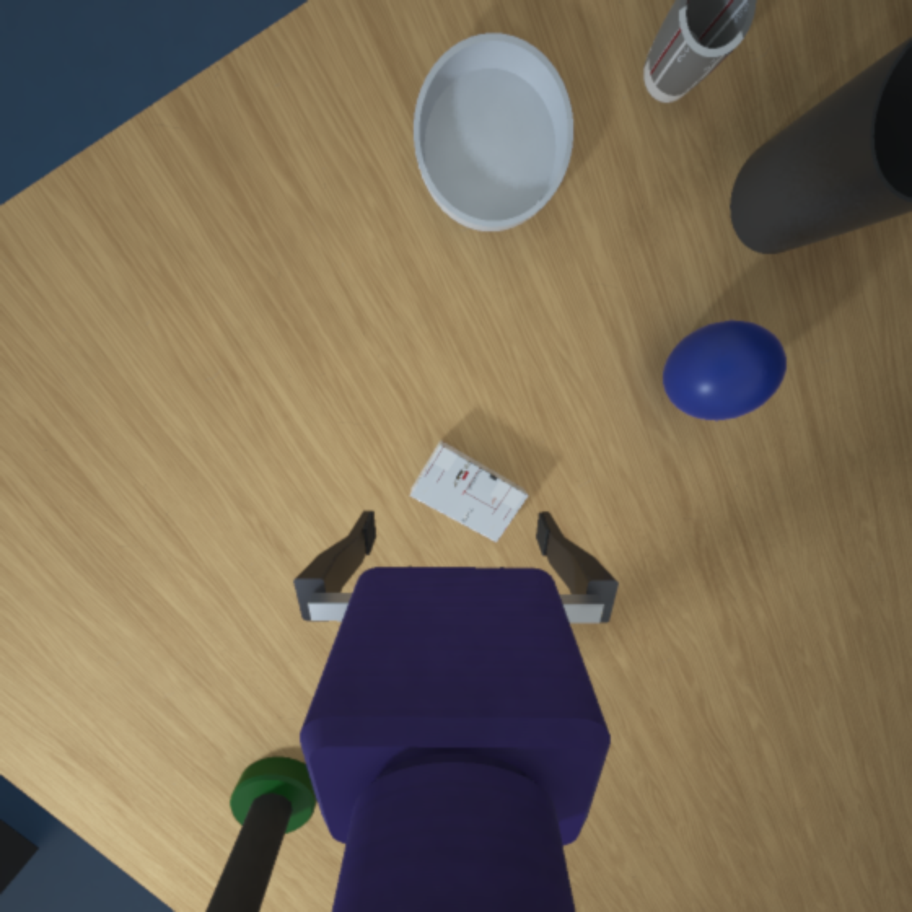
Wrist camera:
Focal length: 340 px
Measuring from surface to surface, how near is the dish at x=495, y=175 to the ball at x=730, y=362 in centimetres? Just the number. 14.2
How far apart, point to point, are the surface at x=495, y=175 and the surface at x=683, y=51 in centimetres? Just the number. 12.3
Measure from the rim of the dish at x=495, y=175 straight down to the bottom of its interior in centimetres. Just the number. 1.6
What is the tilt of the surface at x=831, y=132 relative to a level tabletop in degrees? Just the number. 89
